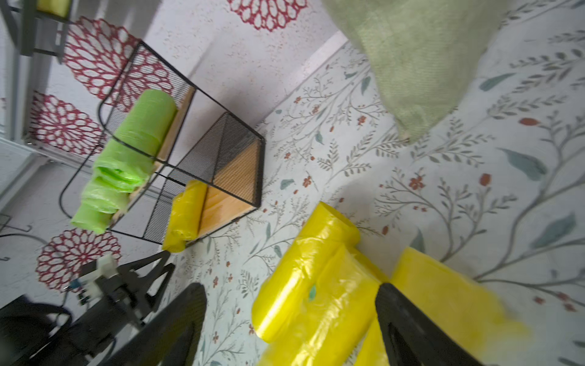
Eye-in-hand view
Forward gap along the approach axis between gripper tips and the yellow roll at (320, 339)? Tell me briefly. Something like 2.4cm.
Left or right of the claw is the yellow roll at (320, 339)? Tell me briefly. Right, that's it.
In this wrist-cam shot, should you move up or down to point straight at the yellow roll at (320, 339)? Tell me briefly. Down, in its own frame.
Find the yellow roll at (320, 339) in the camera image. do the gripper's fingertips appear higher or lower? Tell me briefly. The gripper's fingertips are higher in the camera image.
